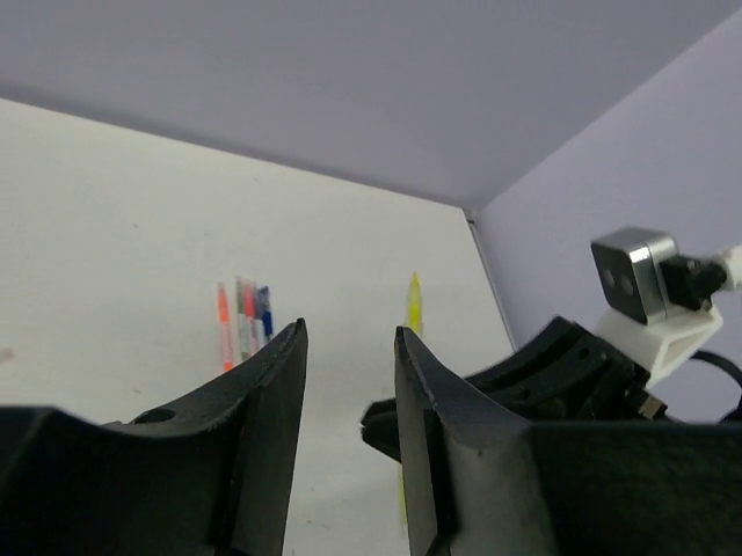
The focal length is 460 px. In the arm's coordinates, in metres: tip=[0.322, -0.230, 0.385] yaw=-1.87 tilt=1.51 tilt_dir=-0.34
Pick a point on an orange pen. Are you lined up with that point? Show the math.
Orange pen: at (225, 329)
Where the gripper would land, going straight down: (125, 496)
Gap right in the image ≈ 0.052 m
Gap up in the image ≈ 0.184 m
Image right, in the arm's axes = (cos(yaw), sin(yaw)) = (cos(-1.87), sin(-1.87)) = (-0.295, -0.956)
Image up, in the arm's axes = (-sin(yaw), cos(yaw)) = (0.956, -0.295)
Move = gap right · image right + gap up · image up = 0.052 · (-0.295, -0.956) + 0.184 · (0.956, -0.295) = (0.161, -0.104) m
Goal = tip + move = (0.322, -0.230) + (0.161, -0.104) = (0.483, -0.334) m
Length of the move = √(0.161² + (-0.104)²) = 0.192 m
Lined up (within 0.02 m)? 0.192 ≥ 0.02, so no
